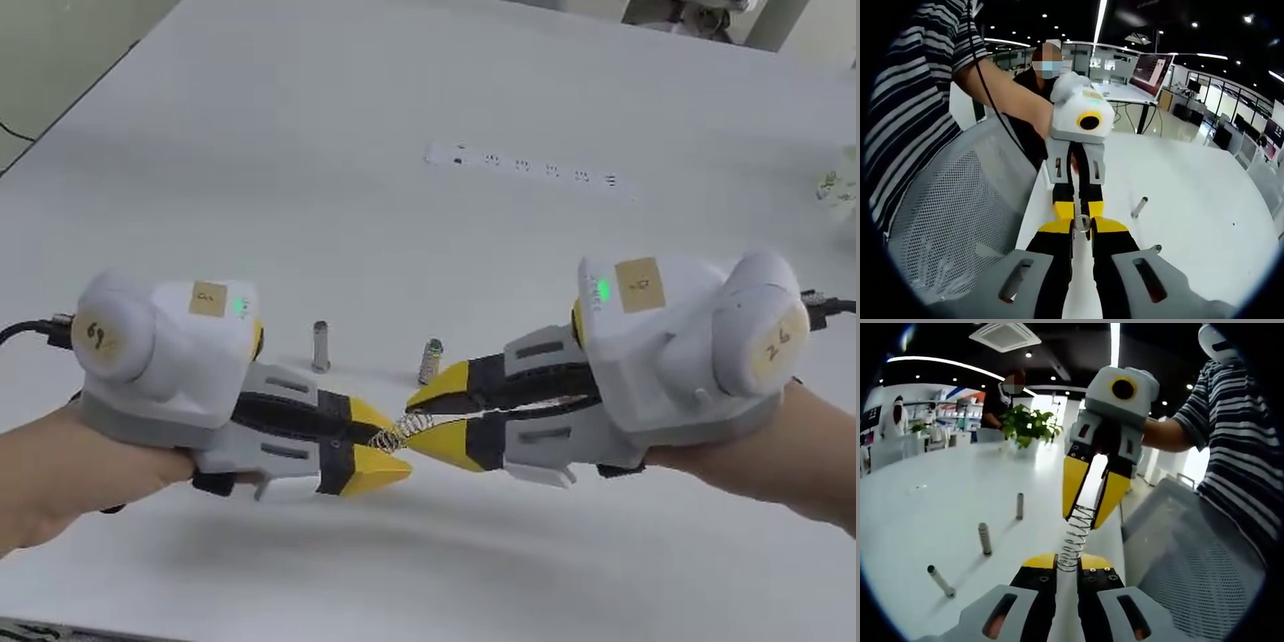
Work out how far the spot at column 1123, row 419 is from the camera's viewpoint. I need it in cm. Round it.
15 cm
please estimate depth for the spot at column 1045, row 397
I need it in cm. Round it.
458 cm
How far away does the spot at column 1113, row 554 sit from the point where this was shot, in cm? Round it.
23 cm
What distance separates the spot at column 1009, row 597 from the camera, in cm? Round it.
5 cm
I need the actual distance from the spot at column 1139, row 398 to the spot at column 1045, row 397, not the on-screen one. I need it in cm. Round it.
572 cm
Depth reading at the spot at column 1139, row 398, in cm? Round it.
12 cm
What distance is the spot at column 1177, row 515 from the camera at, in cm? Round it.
22 cm
